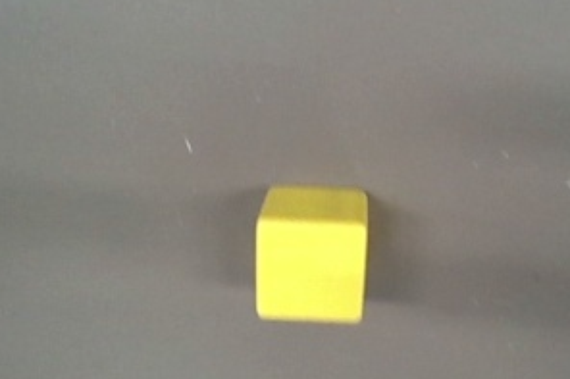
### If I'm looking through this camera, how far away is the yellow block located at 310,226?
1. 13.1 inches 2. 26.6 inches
1

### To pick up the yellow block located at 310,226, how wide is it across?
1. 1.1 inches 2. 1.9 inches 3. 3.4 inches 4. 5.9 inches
2

